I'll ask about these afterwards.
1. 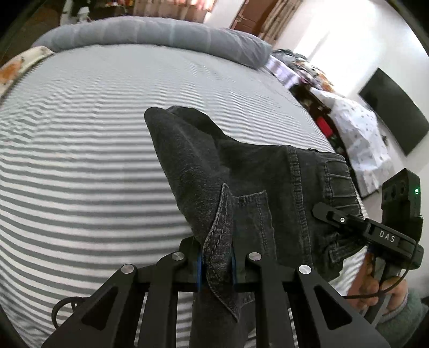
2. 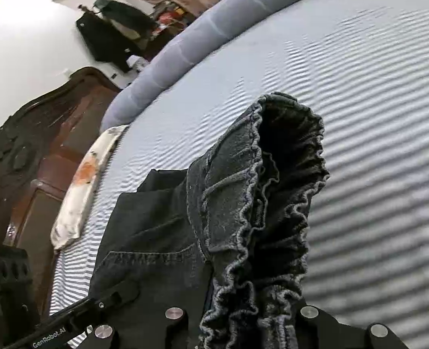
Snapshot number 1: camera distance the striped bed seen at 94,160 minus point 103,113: -2.1 inches
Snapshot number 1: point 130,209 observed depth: 7.8 inches
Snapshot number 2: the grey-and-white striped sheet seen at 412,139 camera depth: 6.6 inches
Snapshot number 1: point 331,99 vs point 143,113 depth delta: 37.3 inches
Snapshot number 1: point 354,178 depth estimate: 44.9 inches
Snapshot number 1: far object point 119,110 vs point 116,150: point 119,110
